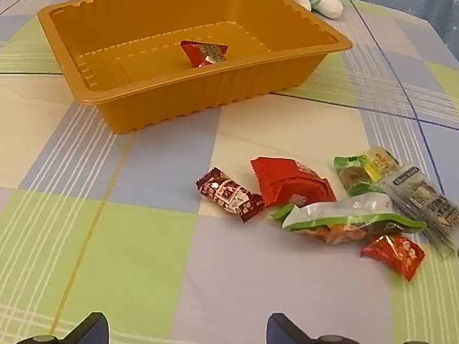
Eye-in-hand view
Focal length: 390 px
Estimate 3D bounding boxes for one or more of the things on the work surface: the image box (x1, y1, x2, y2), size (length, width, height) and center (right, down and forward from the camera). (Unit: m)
1. clear plastic snack packet: [273, 192, 424, 245]; [0.112, 0.033, 0.028]; [0.086, 0.036, 0.276] m

